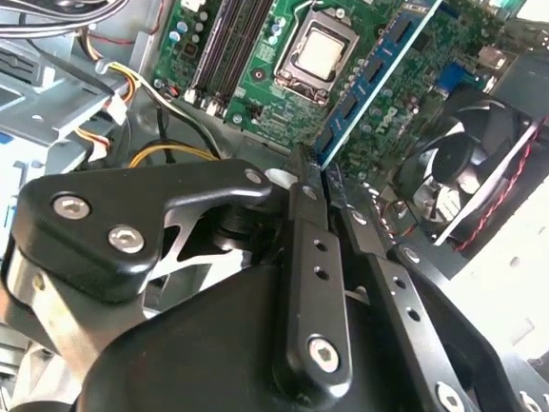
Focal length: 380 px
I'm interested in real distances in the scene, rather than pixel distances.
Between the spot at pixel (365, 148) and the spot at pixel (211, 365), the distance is 12 in.
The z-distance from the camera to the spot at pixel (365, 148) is 14 in.
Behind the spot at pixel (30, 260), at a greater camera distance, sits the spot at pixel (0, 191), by 5 in.
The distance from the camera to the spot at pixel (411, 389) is 3 in.
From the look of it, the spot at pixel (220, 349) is 3 in from the camera.
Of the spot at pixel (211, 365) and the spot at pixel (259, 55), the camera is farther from the spot at pixel (259, 55).
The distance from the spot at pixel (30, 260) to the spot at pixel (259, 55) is 11 in.
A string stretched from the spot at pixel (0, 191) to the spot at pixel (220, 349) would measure 7 in.
